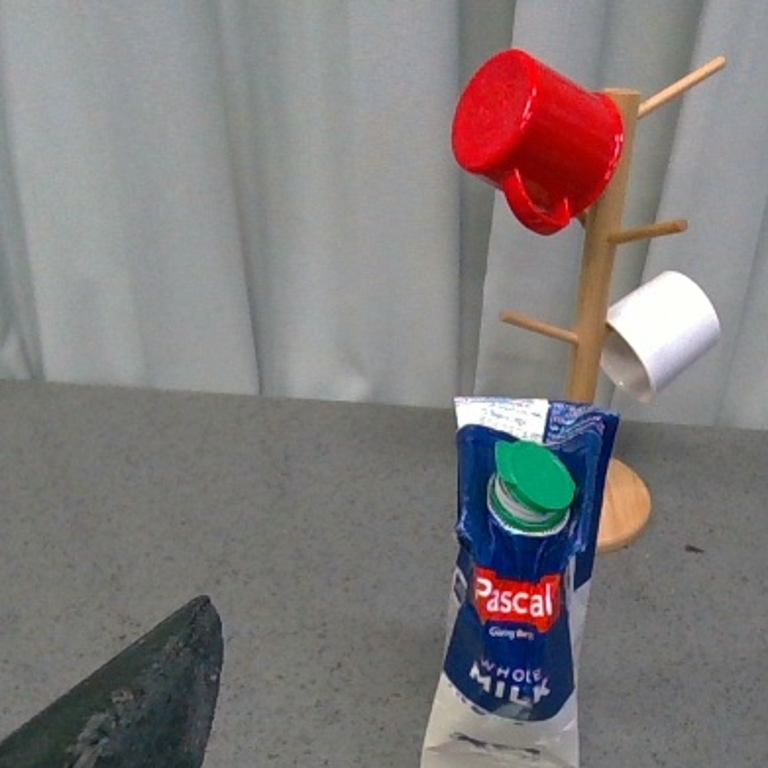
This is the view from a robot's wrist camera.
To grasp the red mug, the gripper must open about 92mm.
